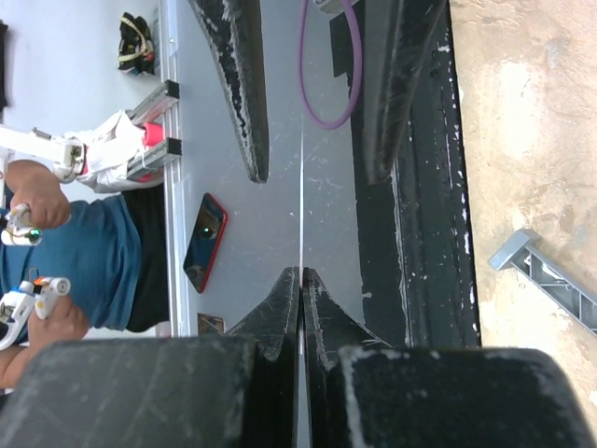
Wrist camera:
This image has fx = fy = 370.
Tell me the distance from the viewpoint to pixel (201, 163). A rough figure will do. Reply in plain English.
Pixel (201, 163) sits about 24 in away.
Work out how far pixel (393, 241) is from the camera's viewpoint. A rough figure will do. Reply in plain English.
Roughly 14 in from the viewpoint.
In the actual world, pixel (325, 35) is how far from pixel (339, 203)? A rough figure will do. Reply in plain English.
I'd say 7 in.
What is the distance between the camera and pixel (50, 298)? A rough figure will do. Reply in plain English.
27 in, roughly.
what depth is pixel (339, 203) at
A rough figure will do. Reply in plain English.
It's roughly 16 in from the lens.
